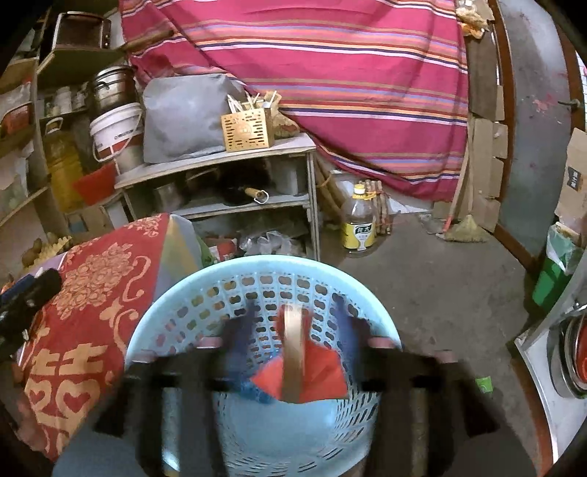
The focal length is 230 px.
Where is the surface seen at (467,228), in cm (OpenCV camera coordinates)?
(100.2, -7.1, 102.6)

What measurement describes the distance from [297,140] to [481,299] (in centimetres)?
101.1

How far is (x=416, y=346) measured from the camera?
2.063 ft

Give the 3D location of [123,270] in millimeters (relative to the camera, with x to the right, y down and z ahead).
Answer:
(-283, 50, 294)

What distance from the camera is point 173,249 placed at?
391mm

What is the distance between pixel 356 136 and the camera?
0.952 metres

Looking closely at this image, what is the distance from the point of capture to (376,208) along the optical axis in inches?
39.40

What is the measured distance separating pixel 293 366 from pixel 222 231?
3.243 ft

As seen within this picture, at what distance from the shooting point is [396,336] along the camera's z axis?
16.3 centimetres

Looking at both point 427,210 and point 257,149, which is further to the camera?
point 427,210

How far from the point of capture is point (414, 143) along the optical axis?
0.969 metres

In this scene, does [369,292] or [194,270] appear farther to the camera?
[194,270]

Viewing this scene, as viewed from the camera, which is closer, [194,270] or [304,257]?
[194,270]

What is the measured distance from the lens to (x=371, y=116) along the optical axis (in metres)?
0.896

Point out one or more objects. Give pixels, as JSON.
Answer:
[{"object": "red wrapper", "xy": [323, 374]}]

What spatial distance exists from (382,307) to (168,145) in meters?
0.911

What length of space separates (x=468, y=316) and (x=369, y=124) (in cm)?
94.5

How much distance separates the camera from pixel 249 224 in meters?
1.030
